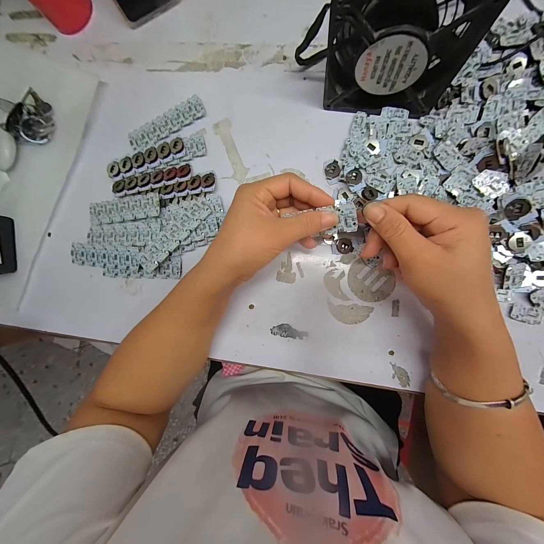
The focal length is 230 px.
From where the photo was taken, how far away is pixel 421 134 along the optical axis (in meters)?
0.262

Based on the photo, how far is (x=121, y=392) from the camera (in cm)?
23.3

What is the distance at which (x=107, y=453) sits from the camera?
195 millimetres

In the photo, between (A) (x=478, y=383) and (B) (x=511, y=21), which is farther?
(B) (x=511, y=21)

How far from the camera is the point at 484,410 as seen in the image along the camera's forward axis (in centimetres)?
20.1

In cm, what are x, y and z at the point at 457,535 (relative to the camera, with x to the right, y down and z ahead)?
(16.2, 23.0, 20.0)

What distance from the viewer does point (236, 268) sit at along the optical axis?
21.2cm

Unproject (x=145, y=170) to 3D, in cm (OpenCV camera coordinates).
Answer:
(-16.6, -13.4, 30.0)

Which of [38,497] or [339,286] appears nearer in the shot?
[38,497]

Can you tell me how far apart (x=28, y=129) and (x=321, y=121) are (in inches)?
15.37

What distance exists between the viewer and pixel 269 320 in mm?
286

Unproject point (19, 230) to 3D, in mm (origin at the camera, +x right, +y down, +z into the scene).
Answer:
(-356, -59, 321)

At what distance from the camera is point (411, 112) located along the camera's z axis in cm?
26.1

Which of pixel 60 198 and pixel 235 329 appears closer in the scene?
pixel 235 329

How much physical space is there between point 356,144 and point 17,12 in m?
0.544

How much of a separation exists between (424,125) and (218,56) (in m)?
0.276

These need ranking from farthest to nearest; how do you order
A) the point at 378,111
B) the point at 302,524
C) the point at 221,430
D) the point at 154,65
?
the point at 154,65
the point at 378,111
the point at 221,430
the point at 302,524

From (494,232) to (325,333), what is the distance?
0.677 ft

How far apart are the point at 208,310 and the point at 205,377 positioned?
334 mm

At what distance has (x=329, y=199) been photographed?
20.9 centimetres

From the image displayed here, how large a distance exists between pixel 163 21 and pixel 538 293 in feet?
1.863

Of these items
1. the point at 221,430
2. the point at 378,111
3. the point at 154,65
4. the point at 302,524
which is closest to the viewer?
the point at 302,524

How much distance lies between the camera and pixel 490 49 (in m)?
0.259
